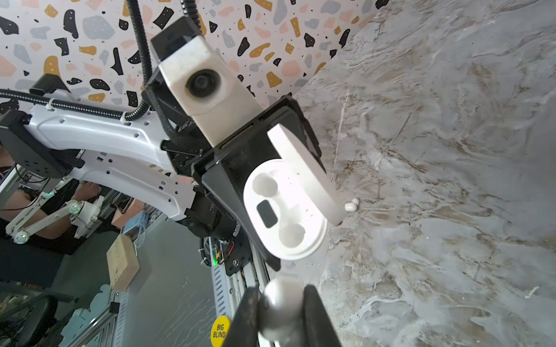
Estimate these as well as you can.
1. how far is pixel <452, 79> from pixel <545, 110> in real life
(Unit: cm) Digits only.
14.4
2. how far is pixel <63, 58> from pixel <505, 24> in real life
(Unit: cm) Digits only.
93.3
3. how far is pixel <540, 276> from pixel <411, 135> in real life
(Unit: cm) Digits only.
24.5
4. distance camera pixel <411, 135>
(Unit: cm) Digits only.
44.9
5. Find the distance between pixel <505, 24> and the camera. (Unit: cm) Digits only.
43.2
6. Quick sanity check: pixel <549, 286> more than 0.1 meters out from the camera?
yep
